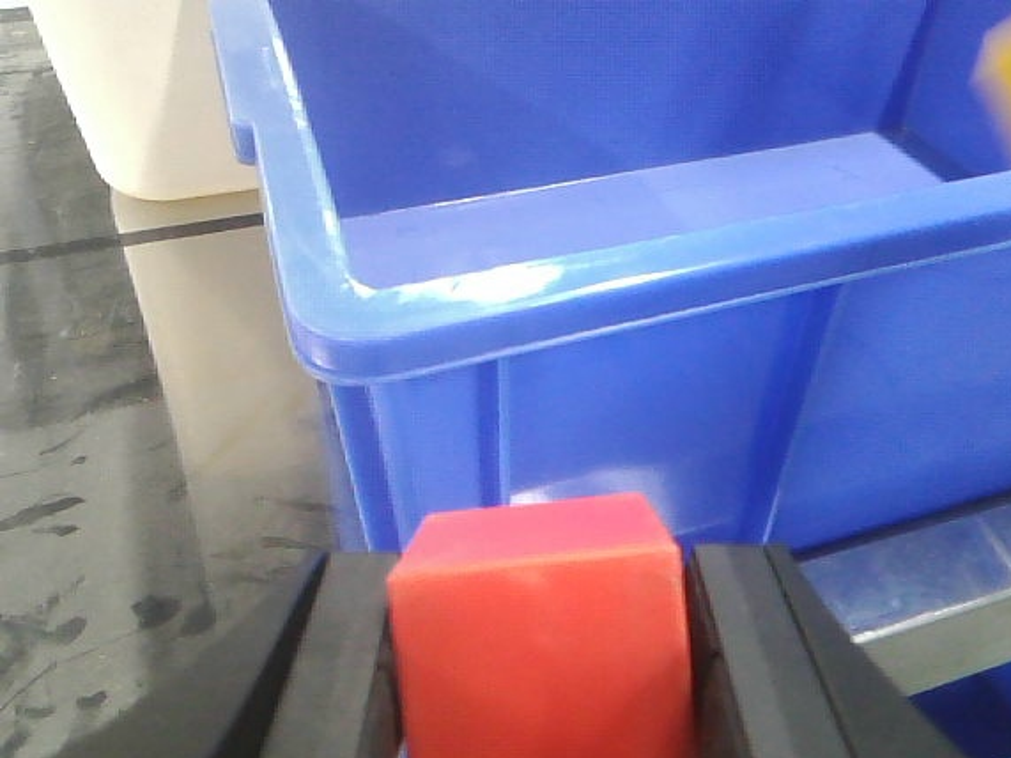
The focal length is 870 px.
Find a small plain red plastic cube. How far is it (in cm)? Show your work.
Pixel: (537, 615)
Edges: (401, 689), (689, 661)
Apparent size = sqrt((689 - 401)^2 + (689 - 661)^2) = 289 px
Actual size ≈ 3.3 cm
Depth = focal length * actual size / apparent size = 870 * 3.3 / 289 = 9.9 cm
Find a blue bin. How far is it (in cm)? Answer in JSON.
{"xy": [721, 257], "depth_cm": 22.3}
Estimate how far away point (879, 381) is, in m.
0.293
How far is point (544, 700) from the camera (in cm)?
10.0
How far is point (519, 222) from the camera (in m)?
0.541
